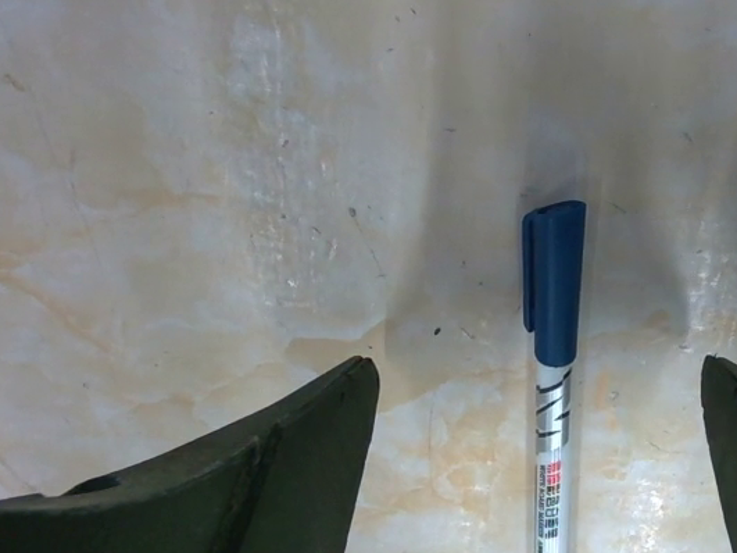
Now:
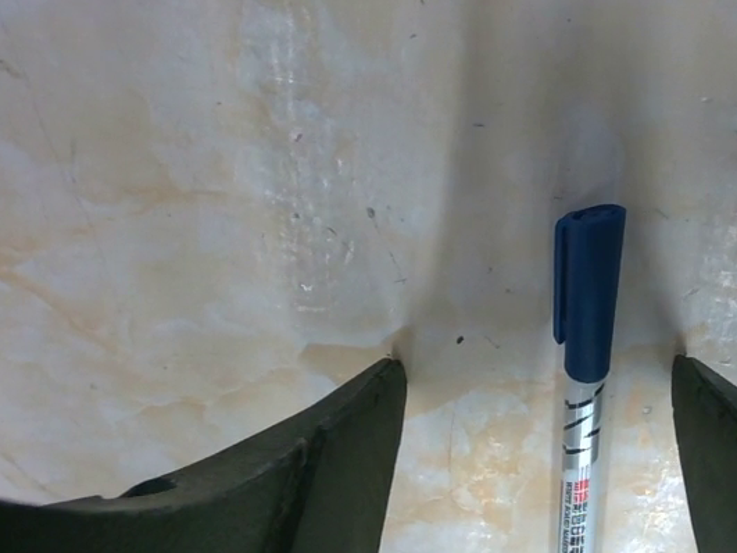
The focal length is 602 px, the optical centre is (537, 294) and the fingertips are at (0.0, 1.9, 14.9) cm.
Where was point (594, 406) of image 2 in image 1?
[563, 390]
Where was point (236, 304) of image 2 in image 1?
[225, 302]
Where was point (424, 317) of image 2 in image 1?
[402, 310]
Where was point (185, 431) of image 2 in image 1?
[174, 427]
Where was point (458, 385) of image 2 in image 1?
[436, 375]
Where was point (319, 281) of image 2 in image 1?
[305, 278]
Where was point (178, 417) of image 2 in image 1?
[167, 413]
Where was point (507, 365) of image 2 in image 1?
[482, 355]
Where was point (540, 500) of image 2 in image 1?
[517, 487]
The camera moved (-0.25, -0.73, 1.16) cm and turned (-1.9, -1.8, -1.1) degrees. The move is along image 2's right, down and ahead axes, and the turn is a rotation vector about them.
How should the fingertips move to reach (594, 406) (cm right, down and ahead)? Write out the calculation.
Match in image 1: (563, 390)
Lens distortion: small
Without the rotation = (563, 390) rotated by (1.9, 1.8, 1.1) degrees = (580, 370)
Parallax in y = 370 - 406 = -36 px
Pixels from centre = 370 - 294 = 76 px
Depth = (focal length × move down - pixels from centre × move ahead) / parallax = (602 × (-0.73) - 76 × 1.16) / (-36) = (-439.46 - 88.16) / (-36) = -527.62 / (-36) = 14.7 cm
Right of the camera = (x - centre x) × depth / focal length = (594 - 537) × 14.7 / 602 = 1.4 cm
Down from the camera = (y - centre y) × depth / focal length = (406 - 294) × 14.7 / 602 = 2.7 cm
From the fingertips = (right, down, depth) - fingertips = (1.4, 2.7, 14.7) - (0.0, 1.9, 14.9) = (1.4, 0.8, -0.2) cm
If I closed now, would that point be between the fingertips? yes
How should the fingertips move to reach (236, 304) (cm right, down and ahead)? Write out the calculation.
Match in image 1: (225, 302)
Lens distortion: small
Without the rotation = (225, 302) rotated by (1.9, 1.8, 1.1) degrees = (249, 276)
Parallax in y = 276 - 304 = -28 px
Pixels from centre = 276 - 294 = -18 px
Depth = (focal length × move down - pixels from centre × move ahead) / parallax = (602 × (-0.73) - (-18) × 1.16) / (-28) = (-439.46 - (-20.88)) / (-28) = -418.58 / (-28) = 14.9 cm
Right of the camera = (x - centre x) × depth / focal length = (236 - 537) × 14.9 / 602 = -7.5 cm
Down from the camera = (y - centre y) × depth / focal length = (304 - 294) × 14.9 / 602 = 0.2 cm
From the fingertips = (right, down, depth) - fingertips = (-7.5, 0.2, 14.9) - (0.0, 1.9, 14.9) = (-7.5, -1.7, 0.0) cm
If I closed now, would that point be between the fingertips? no
